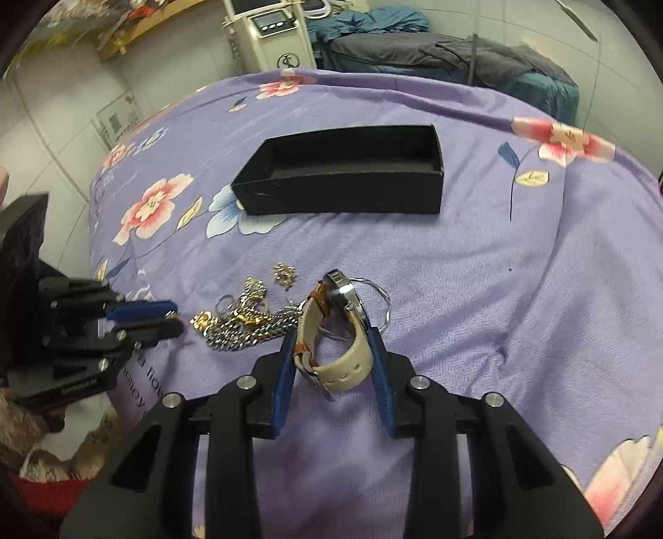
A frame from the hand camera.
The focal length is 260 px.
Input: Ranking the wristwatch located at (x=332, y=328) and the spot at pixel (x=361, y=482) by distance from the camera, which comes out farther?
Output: wristwatch located at (x=332, y=328)
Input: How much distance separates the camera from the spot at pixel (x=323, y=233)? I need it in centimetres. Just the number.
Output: 21.9
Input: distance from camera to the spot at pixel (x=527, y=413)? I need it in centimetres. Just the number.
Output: 8.8
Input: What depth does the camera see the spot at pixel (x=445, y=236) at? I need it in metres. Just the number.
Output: 0.185
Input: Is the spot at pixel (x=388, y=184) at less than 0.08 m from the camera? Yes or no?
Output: no
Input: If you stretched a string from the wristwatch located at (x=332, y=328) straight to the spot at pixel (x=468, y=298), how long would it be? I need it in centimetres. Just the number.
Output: 9.1
